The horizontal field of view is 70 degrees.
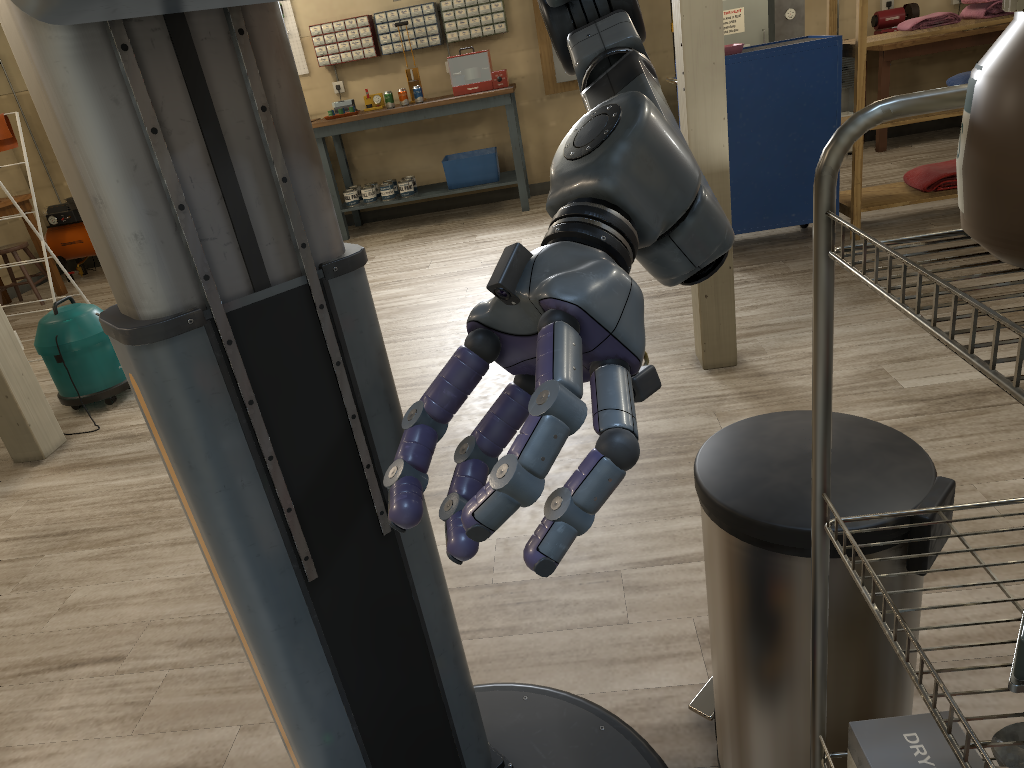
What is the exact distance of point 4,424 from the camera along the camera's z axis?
2.876 m

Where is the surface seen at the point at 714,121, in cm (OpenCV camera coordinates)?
(63.8, -82.7, 230.5)

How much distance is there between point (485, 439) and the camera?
46.9cm

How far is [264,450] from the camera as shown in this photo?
690 mm

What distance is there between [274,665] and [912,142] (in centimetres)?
623.0

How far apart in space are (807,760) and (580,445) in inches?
53.09

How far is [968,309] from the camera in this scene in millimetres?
2767

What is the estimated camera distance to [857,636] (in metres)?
0.943

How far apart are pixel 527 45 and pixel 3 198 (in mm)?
4111

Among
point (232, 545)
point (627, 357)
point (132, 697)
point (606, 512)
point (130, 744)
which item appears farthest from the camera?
point (606, 512)

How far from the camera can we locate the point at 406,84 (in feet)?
19.207

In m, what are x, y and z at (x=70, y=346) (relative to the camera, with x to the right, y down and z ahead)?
(-1.925, -0.164, 3.192)

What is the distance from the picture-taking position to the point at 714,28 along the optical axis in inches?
86.36

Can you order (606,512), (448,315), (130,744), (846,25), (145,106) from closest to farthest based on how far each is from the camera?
(145,106), (130,744), (606,512), (448,315), (846,25)

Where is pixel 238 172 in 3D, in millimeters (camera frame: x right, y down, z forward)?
(-235, -182, 630)

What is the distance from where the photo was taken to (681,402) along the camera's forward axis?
8.155 ft

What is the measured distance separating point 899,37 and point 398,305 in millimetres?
2732

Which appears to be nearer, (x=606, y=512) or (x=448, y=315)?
(x=606, y=512)

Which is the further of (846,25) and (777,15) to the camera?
(846,25)

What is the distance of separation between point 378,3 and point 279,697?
231.25 inches

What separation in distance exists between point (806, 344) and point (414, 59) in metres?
4.310

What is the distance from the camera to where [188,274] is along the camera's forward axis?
0.620m
